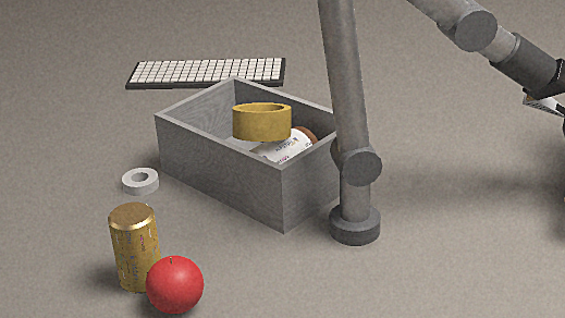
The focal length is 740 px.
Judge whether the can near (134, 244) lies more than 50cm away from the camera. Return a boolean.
True

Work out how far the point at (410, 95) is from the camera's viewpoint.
About 157cm.

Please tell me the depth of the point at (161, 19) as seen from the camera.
About 205cm.

